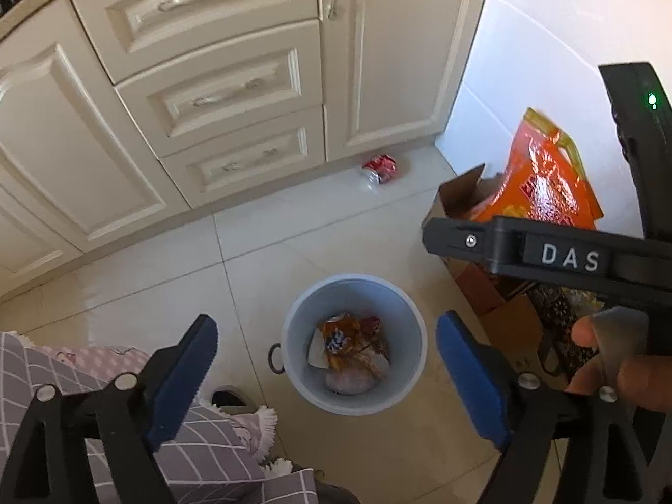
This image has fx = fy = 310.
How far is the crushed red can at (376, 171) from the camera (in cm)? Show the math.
Actual size ≈ 10.2 cm
Edge pixels: (367, 179), (393, 159)
Apparent size = √((393 − 367)² + (179 − 159)²) = 33 px
Distance = focal length × actual size ÷ apparent size = 310 × 10.2 ÷ 33 = 95.8 cm
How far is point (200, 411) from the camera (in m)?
0.275
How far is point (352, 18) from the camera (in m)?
0.503
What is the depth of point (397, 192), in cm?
93.7
